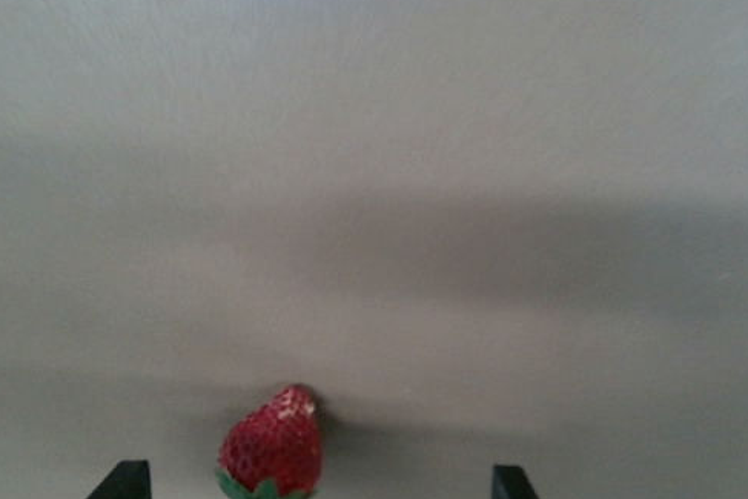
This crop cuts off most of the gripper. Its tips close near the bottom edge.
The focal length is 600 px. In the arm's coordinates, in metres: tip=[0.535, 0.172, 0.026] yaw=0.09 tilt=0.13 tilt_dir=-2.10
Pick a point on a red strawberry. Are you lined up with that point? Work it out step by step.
Red strawberry: at (268, 470)
Going straight down, the gripper lands at: (340, 418)
Error right in the picture ~ -0.019 m
Error up in the picture ~ -0.004 m
Picture right, in the arm's axes = (cos(yaw), sin(yaw)) = (cos(0.09), sin(0.09)) = (0.996, 0.090)
Picture up, in the arm's axes = (-sin(yaw), cos(yaw)) = (-0.090, 0.996)
Move = error right * picture right + error up * picture up = -0.019 * (0.996, 0.090) + (-0.004) * (-0.090, 0.996) = (-0.019, -0.006) m
Goal = tip + move = (0.535, 0.172) + (-0.019, -0.006) = (0.516, 0.166) m
Length of the move = sqrt((-0.019)**2 + (-0.006)**2) = 0.01992 m
Lined up (within 0.02 m)? 0.01992 < 0.02, so yes
